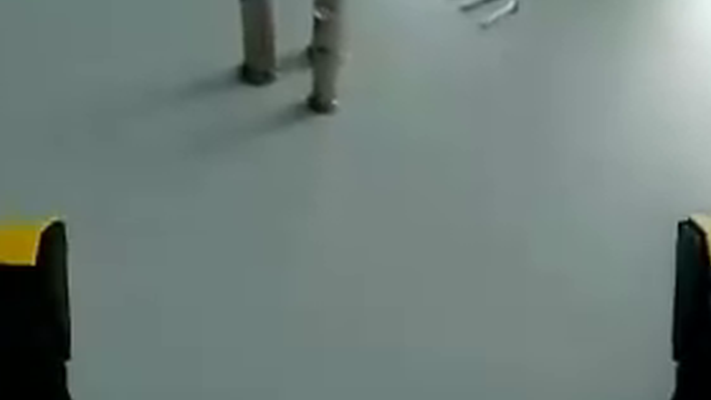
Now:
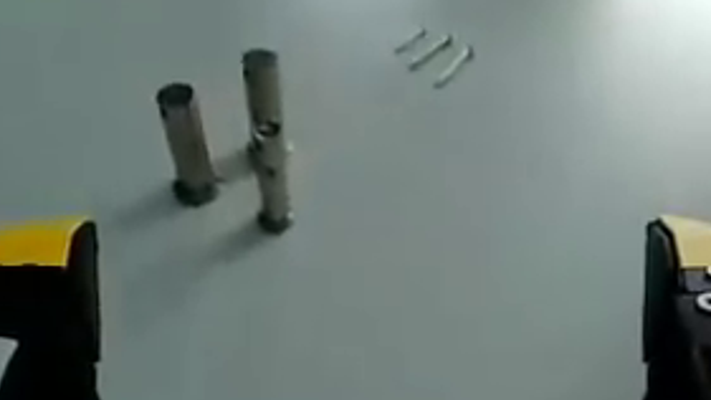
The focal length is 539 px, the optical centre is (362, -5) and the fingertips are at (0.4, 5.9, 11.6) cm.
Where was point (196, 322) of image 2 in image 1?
[238, 174]
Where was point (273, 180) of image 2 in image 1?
[325, 61]
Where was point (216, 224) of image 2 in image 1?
[270, 101]
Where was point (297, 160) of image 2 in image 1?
[349, 67]
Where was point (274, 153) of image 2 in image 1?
[330, 34]
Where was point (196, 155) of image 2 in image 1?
[263, 45]
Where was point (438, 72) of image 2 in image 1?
[486, 16]
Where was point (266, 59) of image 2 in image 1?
out of view
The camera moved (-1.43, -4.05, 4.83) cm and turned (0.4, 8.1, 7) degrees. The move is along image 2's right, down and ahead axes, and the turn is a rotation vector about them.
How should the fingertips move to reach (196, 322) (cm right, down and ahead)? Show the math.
In image 1: (238, 174)
Lens distortion: too large to triangulate
Depth by eye ≈ 19.4 cm
Right of the camera ≈ -7.2 cm
Down from the camera ≈ 14.2 cm
From the fingertips = (right, down, depth) - fingertips = (-7.2, 14.2, 19.4) - (0.4, 5.9, 11.6) = (-7.6, 8.3, 7.8) cm
Would the fingertips close on that exact spot? no
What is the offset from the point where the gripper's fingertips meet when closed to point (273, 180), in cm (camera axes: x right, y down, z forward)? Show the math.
In image 1: (325, 61)
Lens distortion: too large to triangulate
Depth by eye ≈ 22.9 cm
Right of the camera ≈ -4.0 cm
Down from the camera ≈ 8.3 cm
From the fingertips = (right, down, depth) - fingertips = (-4.0, 8.3, 22.9) - (0.4, 5.9, 11.6) = (-4.4, 2.4, 11.3) cm
Would the fingertips close on that exact spot? no
